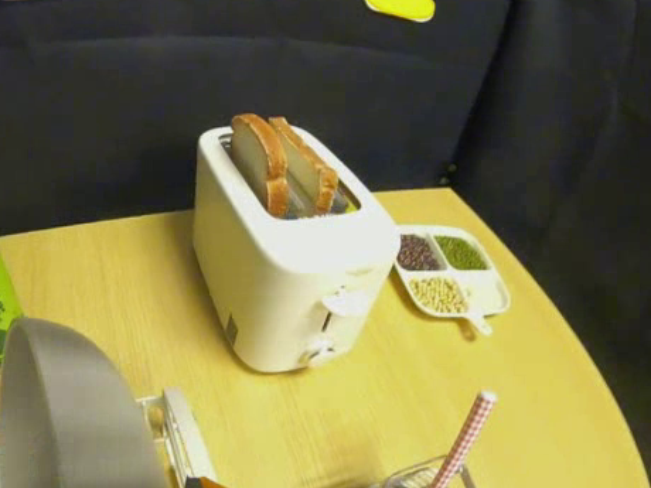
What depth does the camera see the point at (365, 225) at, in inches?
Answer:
Around 14.3 in.
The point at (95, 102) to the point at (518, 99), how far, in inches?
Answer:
Around 31.9 in.
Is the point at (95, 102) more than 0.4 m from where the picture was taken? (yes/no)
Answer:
Yes.
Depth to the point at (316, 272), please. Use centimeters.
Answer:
Around 32.5 cm.
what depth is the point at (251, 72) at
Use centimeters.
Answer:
Around 57.4 cm.
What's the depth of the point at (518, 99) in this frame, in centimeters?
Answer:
Around 87.9 cm.
